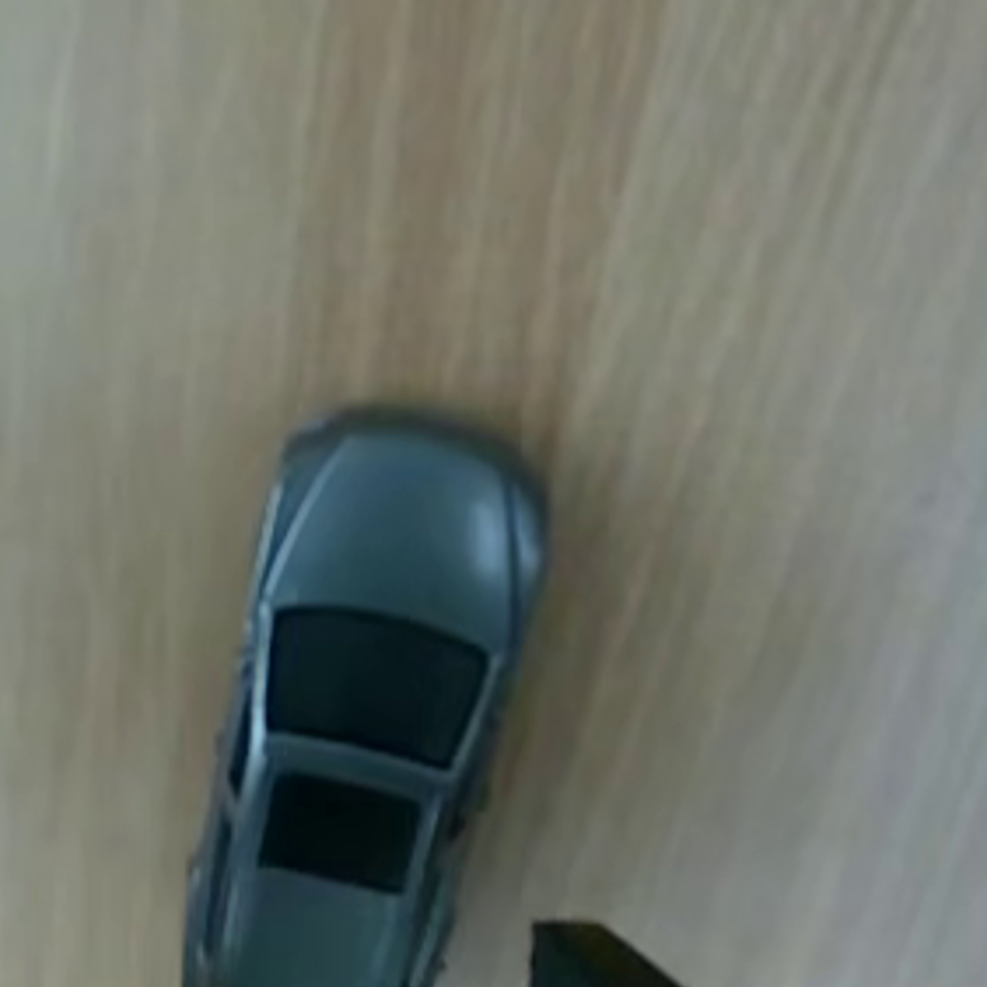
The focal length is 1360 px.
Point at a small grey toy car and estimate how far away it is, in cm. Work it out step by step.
Position in the image: (358, 733)
Edge pixels: (232, 708), (485, 764)
Size in the image = sqrt((485 - 232)^2 + (764 - 708)^2) = 259 px
Actual size: about 2.4 cm
Distance = focal length * actual size / size in the image = 1360 * 2.4 / 259 = 12.6 cm
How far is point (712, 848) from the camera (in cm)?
14.1
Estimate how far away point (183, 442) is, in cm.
13.9
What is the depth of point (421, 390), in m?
0.13
